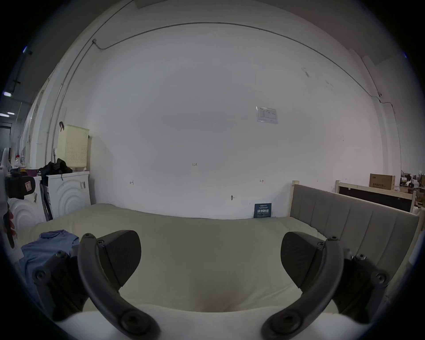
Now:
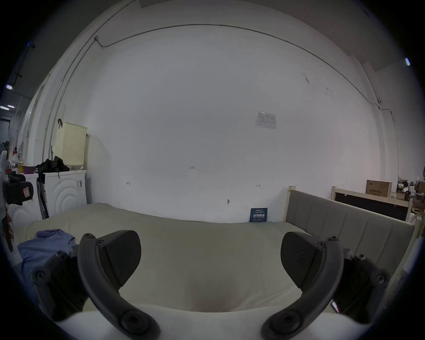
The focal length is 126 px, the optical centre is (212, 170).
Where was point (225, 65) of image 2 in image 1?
[224, 62]
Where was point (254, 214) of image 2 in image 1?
[258, 209]
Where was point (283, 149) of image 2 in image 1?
[285, 144]
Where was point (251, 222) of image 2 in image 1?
[255, 217]
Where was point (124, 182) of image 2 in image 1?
[127, 181]
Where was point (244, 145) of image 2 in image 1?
[245, 140]
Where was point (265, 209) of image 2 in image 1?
[269, 204]
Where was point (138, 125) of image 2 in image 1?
[139, 125]
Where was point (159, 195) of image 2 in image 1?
[163, 193]
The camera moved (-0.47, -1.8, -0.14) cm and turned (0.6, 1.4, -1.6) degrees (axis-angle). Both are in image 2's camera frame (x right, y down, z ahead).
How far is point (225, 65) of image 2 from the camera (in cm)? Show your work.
In image 1: (224, 62)
Lens distortion: too large to triangulate
Estimated depth ≈ 107.5 cm
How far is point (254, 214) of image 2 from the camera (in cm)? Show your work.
In image 1: (258, 209)
Lens distortion: small
With the camera's turn undone = (258, 209) rotated by (-0.6, -1.4, 1.6) degrees = (254, 211)
Parallax in y = 211 − 214 = -3 px, too small to triangulate
Estimated depth ≈ 111.5 cm
